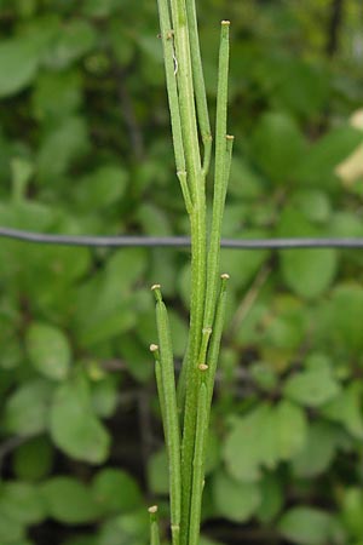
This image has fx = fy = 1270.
At what distance from the camera does the leaf located at [110, 298] appear?
a) 35.4 cm b) 50.0 cm
a

